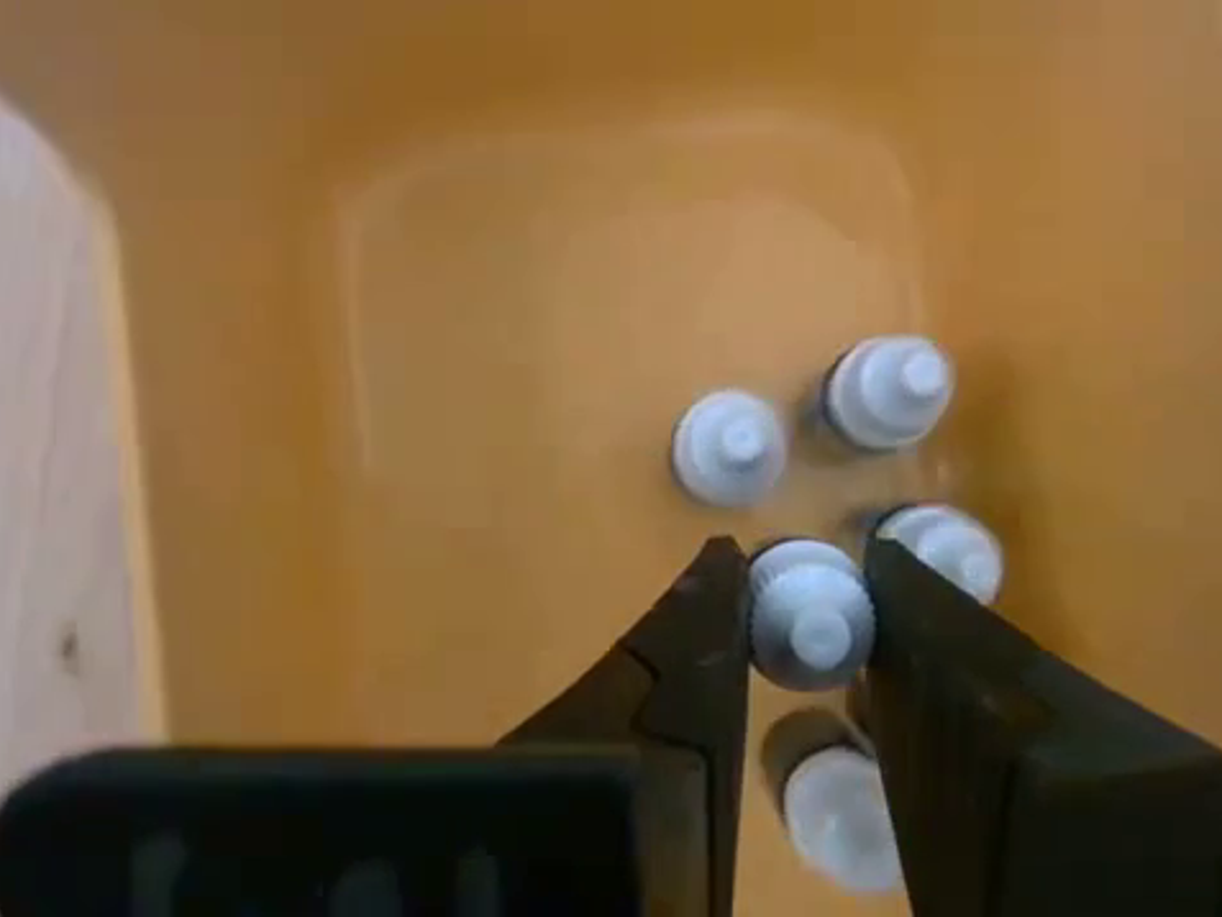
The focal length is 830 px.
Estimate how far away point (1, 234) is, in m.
0.155
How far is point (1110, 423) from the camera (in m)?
0.118
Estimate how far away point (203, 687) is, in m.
0.103
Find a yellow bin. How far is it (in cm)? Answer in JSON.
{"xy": [503, 216], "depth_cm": 15.6}
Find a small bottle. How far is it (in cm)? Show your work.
Pixel: (810, 610)
Edges: (812, 541), (812, 690)
Apparent size = 690 − 541 = 149 px
Physical size ≈ 1.8 cm
Depth = focal length × physical size / apparent size = 830 × 1.8 / 149 = 10.0 cm
